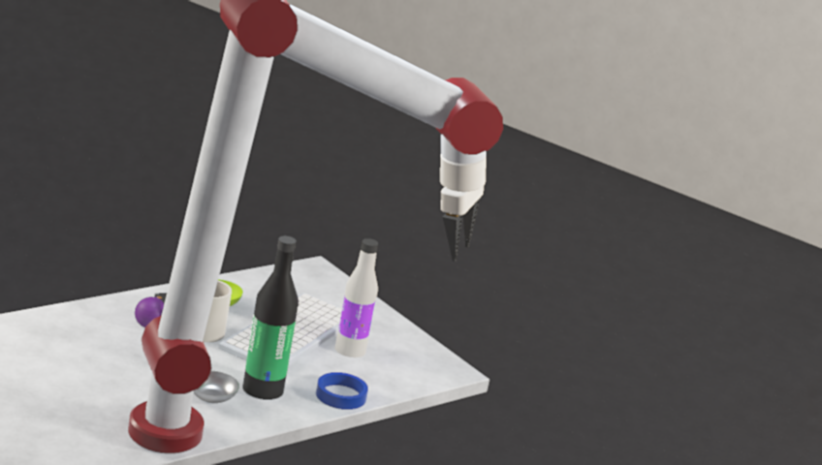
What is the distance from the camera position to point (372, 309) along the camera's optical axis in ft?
10.48

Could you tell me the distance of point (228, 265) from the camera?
4919mm

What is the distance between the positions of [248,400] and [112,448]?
0.30 meters

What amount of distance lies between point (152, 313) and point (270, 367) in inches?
11.49

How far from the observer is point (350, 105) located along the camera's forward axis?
20.746 feet

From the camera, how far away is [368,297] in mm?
3170

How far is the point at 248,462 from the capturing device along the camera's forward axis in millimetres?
3994

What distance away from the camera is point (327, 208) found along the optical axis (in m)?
5.42

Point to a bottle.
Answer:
(272, 328)

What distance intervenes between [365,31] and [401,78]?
4047mm

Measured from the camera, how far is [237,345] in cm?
314.8

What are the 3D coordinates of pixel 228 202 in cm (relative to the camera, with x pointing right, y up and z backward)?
(-28.8, 4.7, -266.3)

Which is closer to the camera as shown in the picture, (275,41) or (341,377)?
(275,41)

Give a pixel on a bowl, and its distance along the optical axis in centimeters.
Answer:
(218, 387), 301.8 centimeters

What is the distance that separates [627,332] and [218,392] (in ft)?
7.25

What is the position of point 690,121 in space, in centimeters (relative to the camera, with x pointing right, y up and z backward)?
(99.4, 39.4, -600.9)

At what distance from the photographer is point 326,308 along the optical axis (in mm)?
3347

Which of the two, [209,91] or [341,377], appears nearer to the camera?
[341,377]

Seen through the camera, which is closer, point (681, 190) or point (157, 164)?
point (157, 164)
